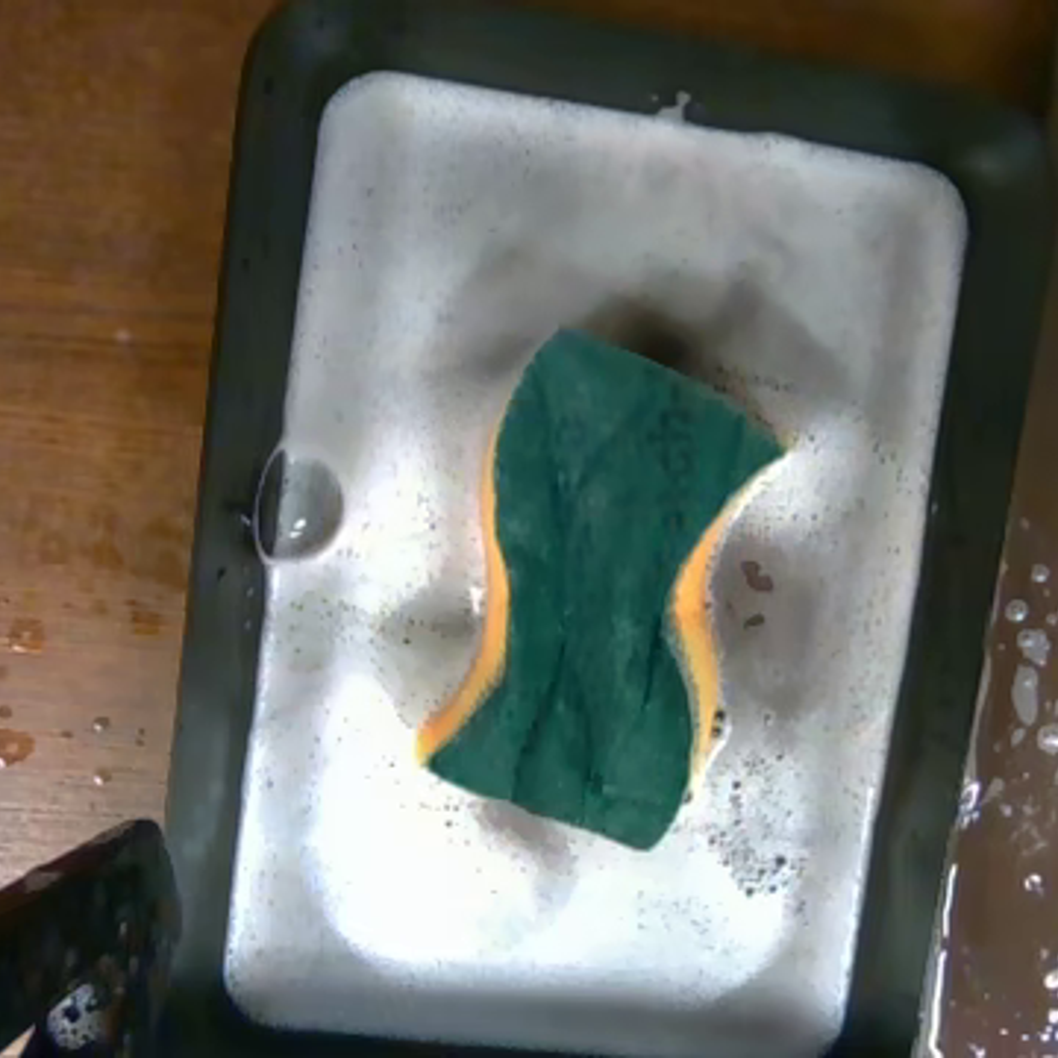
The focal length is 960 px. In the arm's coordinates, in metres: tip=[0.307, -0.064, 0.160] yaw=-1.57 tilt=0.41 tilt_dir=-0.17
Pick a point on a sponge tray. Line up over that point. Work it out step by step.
Sponge tray: at (242, 442)
Spot straight below the gripper: (612, 640)
Offset right in the image ~ -0.093 m
Offset up in the image ~ 0.047 m
Image right, in the arm's axes = (cos(yaw), sin(yaw)) = (cos(-1.57), sin(-1.57)) = (0.001, -1.000)
Image up, in the arm's axes = (-sin(yaw), cos(yaw)) = (1.000, 0.001)
Move = offset right * image right + offset up * image up = -0.093 * (0.001, -1.000) + 0.047 * (1.000, 0.001) = (0.047, 0.093) m
New position = tip + move = (0.307, -0.064) + (0.047, 0.093) = (0.354, 0.029) m
Distance to move = sqrt(0.047**2 + 0.093**2) = 0.104 m
Already lined up (within 0.02 m)? 0.104 >= 0.02, so no
